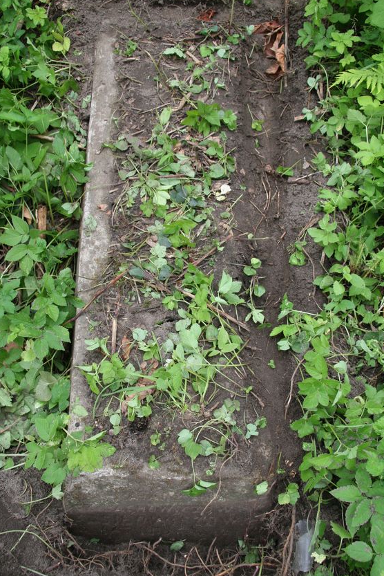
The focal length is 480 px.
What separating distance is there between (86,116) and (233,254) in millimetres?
1257

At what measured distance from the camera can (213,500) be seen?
88.2 inches

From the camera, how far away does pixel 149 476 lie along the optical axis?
7.33ft

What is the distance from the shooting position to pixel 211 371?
7.66 ft

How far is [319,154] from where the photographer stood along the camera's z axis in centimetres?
269

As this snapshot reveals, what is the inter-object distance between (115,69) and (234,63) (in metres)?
0.72

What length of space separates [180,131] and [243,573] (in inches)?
91.3

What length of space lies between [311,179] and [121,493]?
6.29ft

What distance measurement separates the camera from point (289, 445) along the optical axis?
238 cm

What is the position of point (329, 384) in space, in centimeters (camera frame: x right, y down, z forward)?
(63, 44, 222)

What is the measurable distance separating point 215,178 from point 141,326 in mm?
927

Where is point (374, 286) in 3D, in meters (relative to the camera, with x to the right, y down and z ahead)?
(0.96, -0.01, 2.53)

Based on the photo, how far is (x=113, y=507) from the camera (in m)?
2.25

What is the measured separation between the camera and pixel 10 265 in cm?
269

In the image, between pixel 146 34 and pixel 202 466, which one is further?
pixel 146 34

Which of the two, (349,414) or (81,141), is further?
(81,141)

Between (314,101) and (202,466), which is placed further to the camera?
(314,101)

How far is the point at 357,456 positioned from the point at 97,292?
1.47 meters

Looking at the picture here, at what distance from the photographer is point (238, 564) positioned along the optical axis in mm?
2279

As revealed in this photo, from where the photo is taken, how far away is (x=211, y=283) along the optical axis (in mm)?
2506

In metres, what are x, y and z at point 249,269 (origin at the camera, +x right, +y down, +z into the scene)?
(0.30, -0.10, 2.54)
